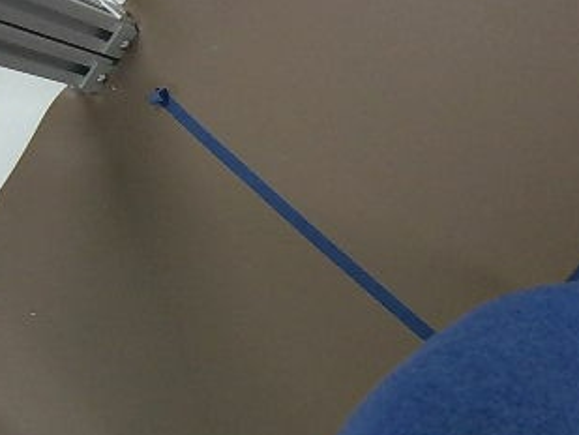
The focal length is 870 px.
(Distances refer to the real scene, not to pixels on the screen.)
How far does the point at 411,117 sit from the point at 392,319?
0.14 meters

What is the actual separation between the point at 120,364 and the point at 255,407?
12.0 cm

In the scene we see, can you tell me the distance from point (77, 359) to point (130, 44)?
25.2 centimetres

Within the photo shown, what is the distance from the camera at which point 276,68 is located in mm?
631

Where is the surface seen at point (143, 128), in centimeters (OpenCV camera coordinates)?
(-11.3, -6.9, 67.9)

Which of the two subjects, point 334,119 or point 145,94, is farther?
point 145,94

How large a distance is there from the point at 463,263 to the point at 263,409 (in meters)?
0.18

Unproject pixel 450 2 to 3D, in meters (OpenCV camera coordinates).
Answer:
(0.109, -0.145, 0.577)

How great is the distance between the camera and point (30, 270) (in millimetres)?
722

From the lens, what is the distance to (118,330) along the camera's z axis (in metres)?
0.68

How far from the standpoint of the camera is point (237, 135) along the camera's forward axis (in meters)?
0.64

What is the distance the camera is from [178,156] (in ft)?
2.18

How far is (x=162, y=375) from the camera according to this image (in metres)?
0.67

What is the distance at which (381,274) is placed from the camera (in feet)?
1.94

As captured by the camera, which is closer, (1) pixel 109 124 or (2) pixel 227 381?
(2) pixel 227 381

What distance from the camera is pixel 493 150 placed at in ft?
1.84

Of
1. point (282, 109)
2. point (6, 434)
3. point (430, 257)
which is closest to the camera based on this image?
point (430, 257)

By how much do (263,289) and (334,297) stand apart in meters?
0.06

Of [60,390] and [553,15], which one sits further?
[60,390]

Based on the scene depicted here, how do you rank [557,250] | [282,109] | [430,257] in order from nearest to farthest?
[557,250]
[430,257]
[282,109]

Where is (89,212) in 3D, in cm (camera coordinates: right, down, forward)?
(-15.9, -0.4, 69.9)

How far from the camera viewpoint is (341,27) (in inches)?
24.01

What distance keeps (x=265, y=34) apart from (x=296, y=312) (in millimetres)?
204
